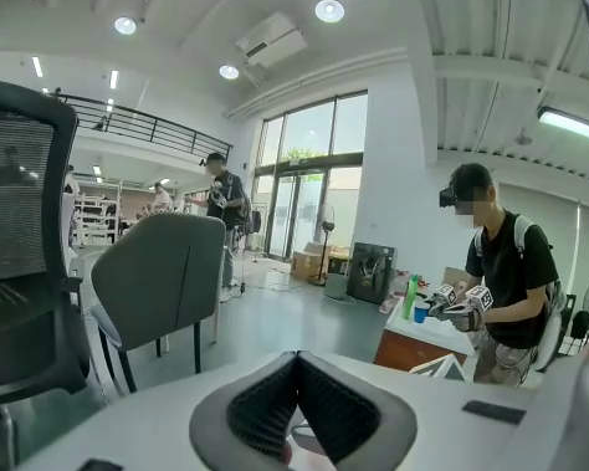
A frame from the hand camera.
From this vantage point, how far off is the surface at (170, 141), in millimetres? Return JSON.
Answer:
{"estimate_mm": 3871}
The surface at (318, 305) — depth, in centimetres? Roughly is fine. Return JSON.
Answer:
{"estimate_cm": 216}
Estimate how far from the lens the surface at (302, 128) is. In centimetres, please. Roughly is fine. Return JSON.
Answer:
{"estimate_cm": 456}
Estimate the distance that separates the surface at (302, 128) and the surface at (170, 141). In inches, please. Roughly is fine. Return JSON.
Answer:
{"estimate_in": 127}
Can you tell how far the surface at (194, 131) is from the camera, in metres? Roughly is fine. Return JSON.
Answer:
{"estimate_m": 4.30}
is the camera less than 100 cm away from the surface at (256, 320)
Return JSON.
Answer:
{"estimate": false}
